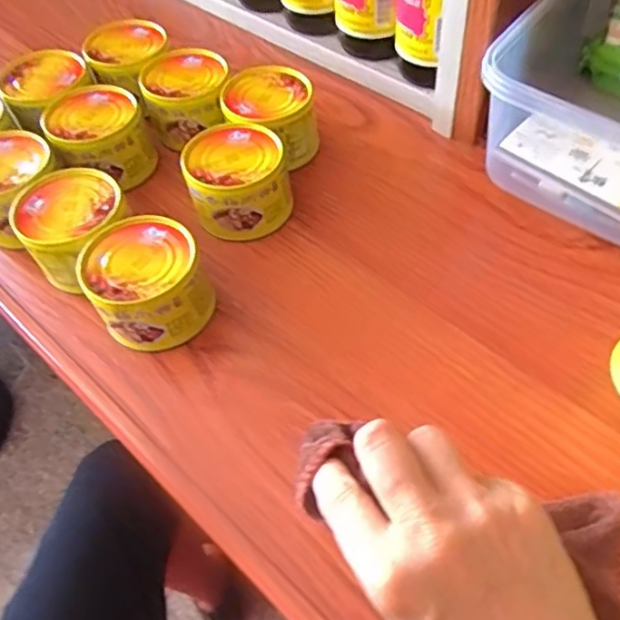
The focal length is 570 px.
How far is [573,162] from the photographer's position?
1.295 feet

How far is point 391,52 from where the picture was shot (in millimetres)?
504

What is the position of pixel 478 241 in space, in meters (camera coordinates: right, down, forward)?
(0.124, -0.050, 0.412)

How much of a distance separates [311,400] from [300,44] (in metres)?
0.384

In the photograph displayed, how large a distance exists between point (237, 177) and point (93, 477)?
425 millimetres

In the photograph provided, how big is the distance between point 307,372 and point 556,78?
33.4 centimetres

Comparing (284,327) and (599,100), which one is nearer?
(284,327)

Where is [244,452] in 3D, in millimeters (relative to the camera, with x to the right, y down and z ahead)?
(-36, 80, 322)

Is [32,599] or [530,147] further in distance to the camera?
[32,599]

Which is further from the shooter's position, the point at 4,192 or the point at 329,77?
the point at 329,77

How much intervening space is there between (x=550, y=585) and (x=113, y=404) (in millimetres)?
277

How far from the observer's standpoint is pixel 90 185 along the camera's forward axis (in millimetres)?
402

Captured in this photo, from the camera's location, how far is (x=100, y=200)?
392 millimetres

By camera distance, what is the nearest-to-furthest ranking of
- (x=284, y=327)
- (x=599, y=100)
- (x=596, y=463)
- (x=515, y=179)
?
1. (x=596, y=463)
2. (x=284, y=327)
3. (x=515, y=179)
4. (x=599, y=100)

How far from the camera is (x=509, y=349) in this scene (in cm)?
35.4

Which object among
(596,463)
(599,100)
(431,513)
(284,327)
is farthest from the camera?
(599,100)

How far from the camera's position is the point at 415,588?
193 mm

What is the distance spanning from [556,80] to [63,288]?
16.56 inches

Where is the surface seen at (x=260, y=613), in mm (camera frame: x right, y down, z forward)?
(-88, 540, 1008)

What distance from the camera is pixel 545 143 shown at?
0.409m

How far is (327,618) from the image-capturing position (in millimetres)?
279

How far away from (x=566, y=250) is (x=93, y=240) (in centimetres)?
31.9

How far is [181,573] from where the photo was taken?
0.982 metres
